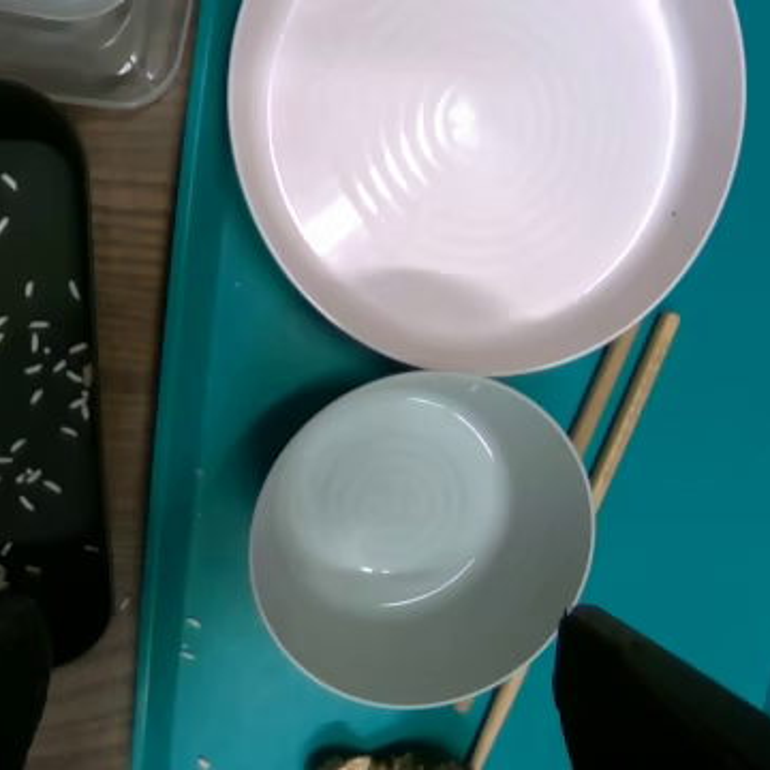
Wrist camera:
Operator: Should the gripper move right or left so that it ends up farther from the white plate seen at (486, 142)?
Robot: left
Operator: Does the straight-line distance between the gripper's fingertips and the small white bowl seen at (424, 522) exceed 3.1 inches?
Robot: yes
Operator: Would the gripper's fingertips stop short of the white plate seen at (486, 142) on a forward move of 5.2 inches?
Robot: yes
Operator: Given the white plate seen at (486, 142), is the small white bowl seen at (424, 522) down or up from it in the picture?
Robot: down
